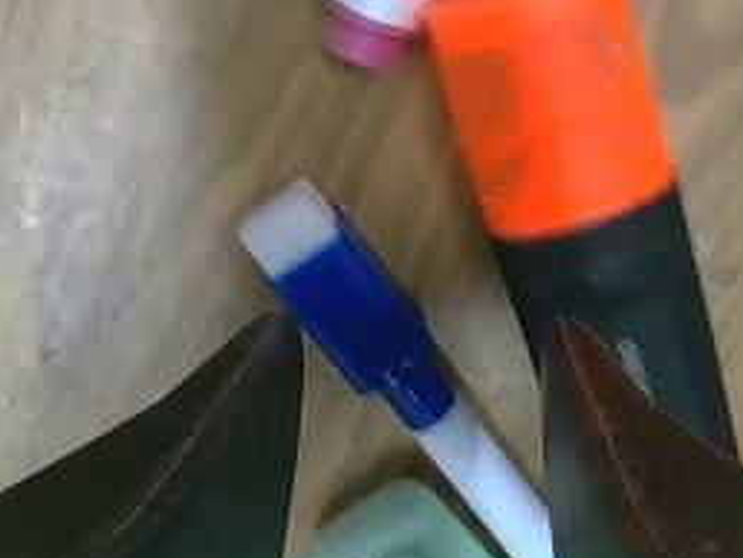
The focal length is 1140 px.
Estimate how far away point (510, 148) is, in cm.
15.0
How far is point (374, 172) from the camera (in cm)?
16.3
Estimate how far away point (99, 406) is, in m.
0.170
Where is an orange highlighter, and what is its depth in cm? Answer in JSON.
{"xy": [539, 53], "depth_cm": 14.5}
